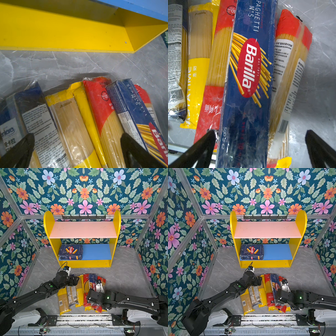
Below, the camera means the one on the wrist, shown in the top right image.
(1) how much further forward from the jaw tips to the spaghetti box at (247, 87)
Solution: approx. 4.7 centimetres
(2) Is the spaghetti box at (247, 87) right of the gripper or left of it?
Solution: left
